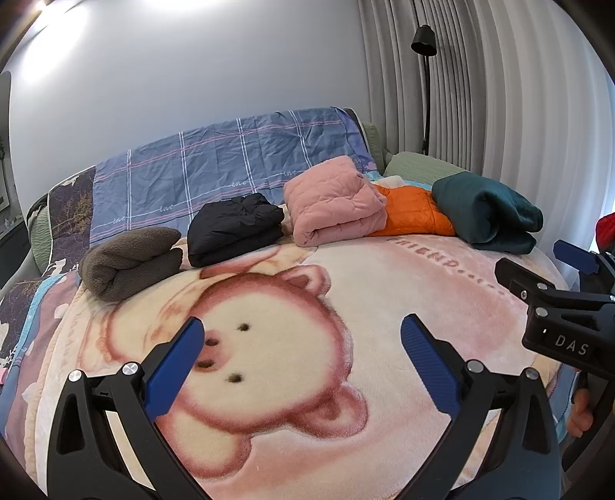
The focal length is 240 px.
Between pixel (372, 80) and pixel (276, 399), which is further from where the shot was taken?
pixel (372, 80)
What's the distance to pixel (166, 119) from the camera position, in cm?
approx. 100.6 cm
Is pixel (452, 318) nearer to the camera than pixel (259, 280), or the other way round?
pixel (452, 318)
Which is further into the scene, pixel (176, 69) or pixel (168, 261)?
pixel (176, 69)
distance from pixel (259, 280) to pixel (452, 318), in cm?
approx. 33.8 cm
how far apart pixel (276, 399) and pixel (168, 261)
(Unit: cm)
approx. 42.3 cm
